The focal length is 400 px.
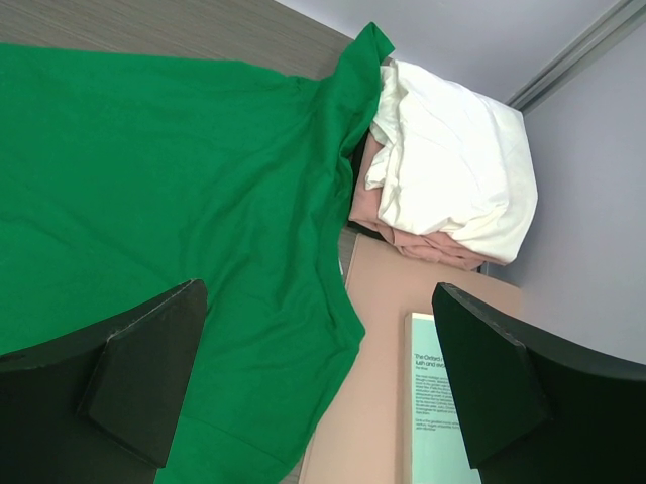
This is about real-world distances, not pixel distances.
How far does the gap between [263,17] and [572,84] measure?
0.461 metres

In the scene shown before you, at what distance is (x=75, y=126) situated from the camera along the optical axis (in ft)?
1.394

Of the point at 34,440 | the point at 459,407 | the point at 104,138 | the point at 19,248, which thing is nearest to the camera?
the point at 34,440

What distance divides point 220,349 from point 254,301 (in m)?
0.060

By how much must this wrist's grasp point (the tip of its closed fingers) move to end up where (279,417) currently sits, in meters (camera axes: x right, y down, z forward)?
(-0.042, 0.157, 0.241)

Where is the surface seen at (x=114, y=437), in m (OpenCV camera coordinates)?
(-0.046, 0.043, 0.086)

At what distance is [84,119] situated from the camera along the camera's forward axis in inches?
16.95

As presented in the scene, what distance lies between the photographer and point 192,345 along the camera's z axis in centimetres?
13.4

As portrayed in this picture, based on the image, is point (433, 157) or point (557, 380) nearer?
point (557, 380)

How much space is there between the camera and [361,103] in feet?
1.616

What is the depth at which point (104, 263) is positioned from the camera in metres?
0.389

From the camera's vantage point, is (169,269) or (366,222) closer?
(169,269)

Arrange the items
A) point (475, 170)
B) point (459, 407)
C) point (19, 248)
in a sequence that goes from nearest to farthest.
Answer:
point (459, 407), point (19, 248), point (475, 170)

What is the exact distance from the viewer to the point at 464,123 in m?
0.500

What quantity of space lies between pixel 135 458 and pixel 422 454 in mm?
372

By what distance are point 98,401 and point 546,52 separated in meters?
0.708

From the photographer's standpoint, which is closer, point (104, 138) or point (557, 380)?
point (557, 380)

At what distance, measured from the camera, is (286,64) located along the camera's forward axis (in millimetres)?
554

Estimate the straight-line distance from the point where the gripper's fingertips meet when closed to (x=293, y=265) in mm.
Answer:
300

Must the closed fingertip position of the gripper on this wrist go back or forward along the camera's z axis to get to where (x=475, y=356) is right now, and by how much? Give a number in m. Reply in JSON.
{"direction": "back", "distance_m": 0.042}

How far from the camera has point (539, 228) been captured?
0.536 m

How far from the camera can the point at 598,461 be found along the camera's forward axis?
0.063 m

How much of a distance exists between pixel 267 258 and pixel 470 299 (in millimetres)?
343

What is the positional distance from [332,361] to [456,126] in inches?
12.63

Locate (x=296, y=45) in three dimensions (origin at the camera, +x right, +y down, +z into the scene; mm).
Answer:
(-41, -285, 572)

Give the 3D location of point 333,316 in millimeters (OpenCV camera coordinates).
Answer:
(10, 83, 441)

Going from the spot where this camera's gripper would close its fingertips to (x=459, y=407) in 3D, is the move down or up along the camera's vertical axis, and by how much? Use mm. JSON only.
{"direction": "down", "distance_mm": 33}
